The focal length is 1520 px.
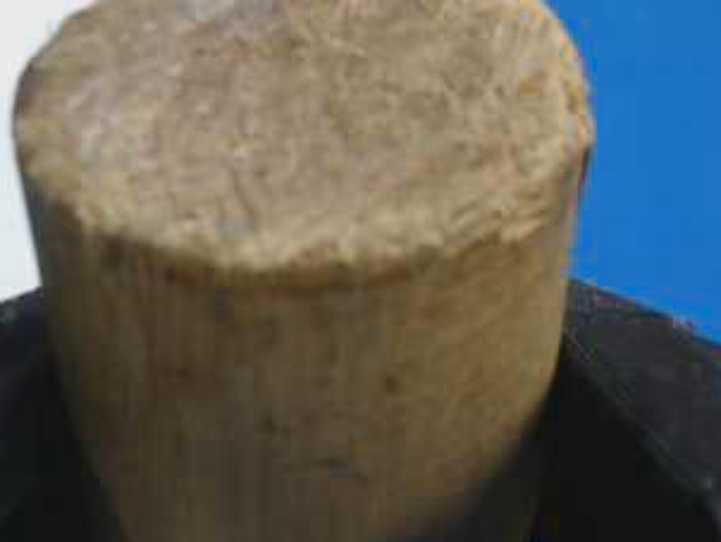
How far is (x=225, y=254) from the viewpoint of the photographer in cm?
8.4

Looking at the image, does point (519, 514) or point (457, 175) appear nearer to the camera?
point (457, 175)

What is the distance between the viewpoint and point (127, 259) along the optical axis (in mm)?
87

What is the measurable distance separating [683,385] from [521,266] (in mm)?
31

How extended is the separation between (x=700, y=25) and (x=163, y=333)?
1.546 ft

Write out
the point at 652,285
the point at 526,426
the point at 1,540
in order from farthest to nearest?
the point at 652,285 > the point at 1,540 > the point at 526,426

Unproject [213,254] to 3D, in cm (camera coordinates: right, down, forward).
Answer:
(-0.8, -0.1, 8.5)

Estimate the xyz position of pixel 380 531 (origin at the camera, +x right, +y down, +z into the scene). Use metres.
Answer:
(0.001, 0.017, 0.099)

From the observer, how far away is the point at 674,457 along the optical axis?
0.338 feet

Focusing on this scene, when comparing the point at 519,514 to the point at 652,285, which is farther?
the point at 652,285

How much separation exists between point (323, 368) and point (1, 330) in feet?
0.172

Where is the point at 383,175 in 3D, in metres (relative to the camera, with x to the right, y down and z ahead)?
(0.001, -0.006, 0.089)

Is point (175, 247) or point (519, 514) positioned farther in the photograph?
point (519, 514)

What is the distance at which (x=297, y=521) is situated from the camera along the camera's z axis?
3.85 inches

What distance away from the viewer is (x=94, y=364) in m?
0.096

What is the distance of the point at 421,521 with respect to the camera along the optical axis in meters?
0.101

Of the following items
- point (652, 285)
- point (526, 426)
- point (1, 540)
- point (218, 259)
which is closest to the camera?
point (218, 259)

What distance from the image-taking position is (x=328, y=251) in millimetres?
84

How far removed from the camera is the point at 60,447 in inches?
5.37

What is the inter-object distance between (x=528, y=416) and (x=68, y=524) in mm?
52

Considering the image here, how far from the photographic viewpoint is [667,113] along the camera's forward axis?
0.500 meters
